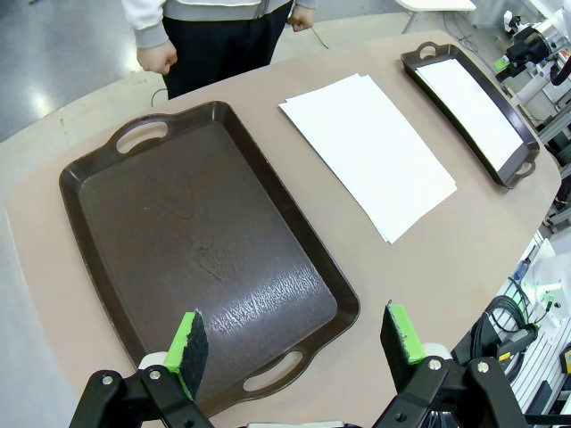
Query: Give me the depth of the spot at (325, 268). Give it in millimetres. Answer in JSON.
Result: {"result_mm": 429}
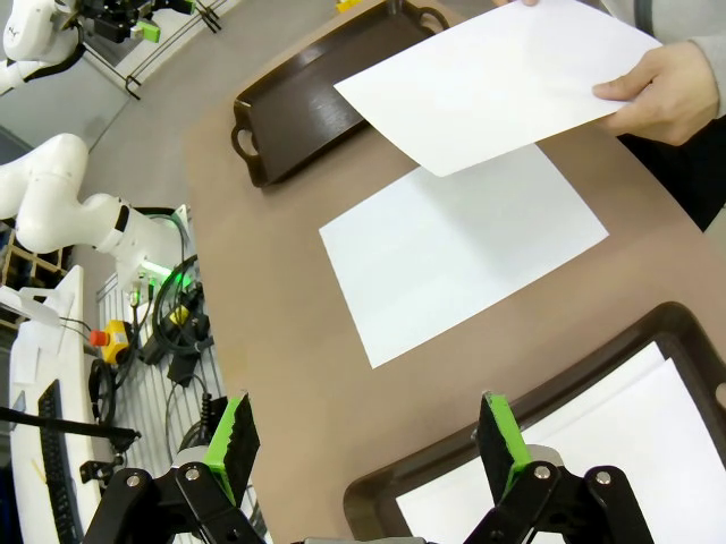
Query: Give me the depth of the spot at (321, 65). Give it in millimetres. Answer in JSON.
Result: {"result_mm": 685}
